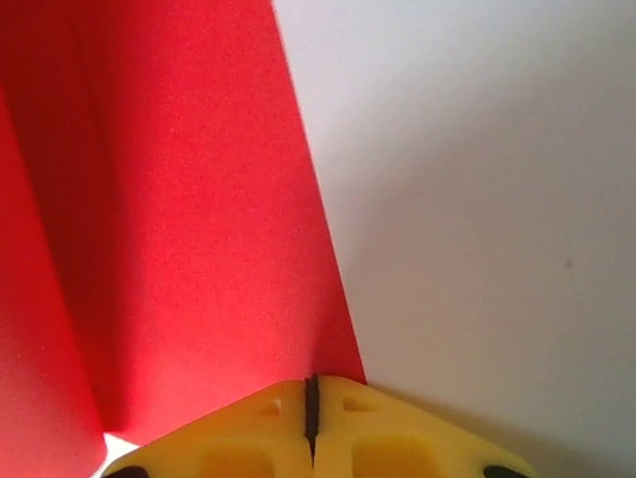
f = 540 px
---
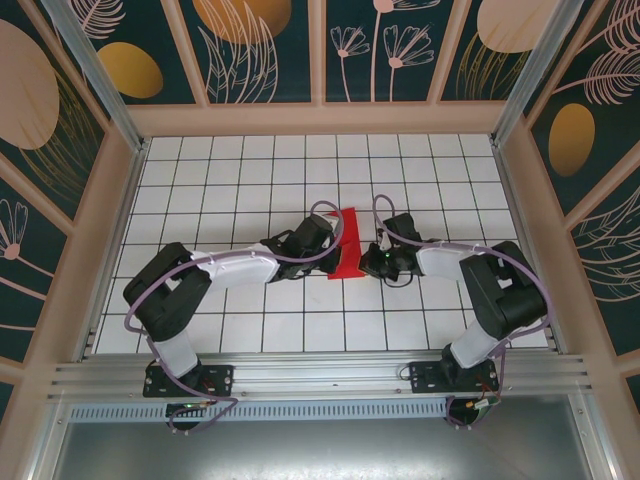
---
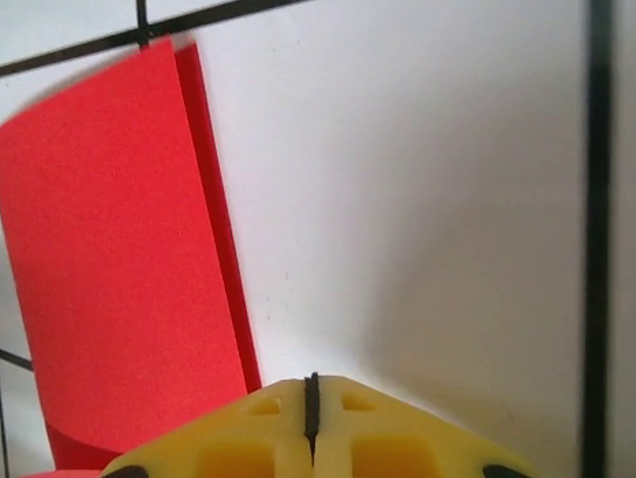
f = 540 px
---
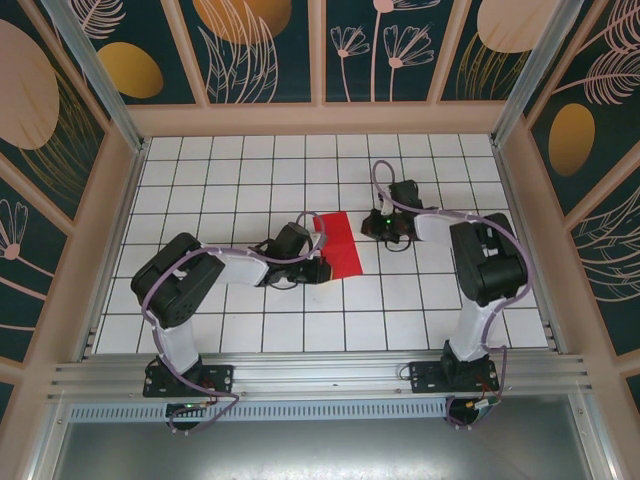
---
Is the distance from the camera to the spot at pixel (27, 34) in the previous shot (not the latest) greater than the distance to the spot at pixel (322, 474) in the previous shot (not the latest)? Yes
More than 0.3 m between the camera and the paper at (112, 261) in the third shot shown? No
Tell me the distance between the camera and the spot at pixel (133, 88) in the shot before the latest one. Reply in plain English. About 0.131 m.
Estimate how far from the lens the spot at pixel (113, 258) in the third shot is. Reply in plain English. The depth is 0.146 m.
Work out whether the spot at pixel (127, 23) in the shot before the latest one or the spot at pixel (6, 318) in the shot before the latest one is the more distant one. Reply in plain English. It's the spot at pixel (6, 318) in the shot before the latest one.
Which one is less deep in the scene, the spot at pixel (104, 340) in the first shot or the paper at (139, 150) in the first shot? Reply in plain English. the paper at (139, 150) in the first shot
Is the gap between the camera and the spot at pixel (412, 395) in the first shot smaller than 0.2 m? Yes
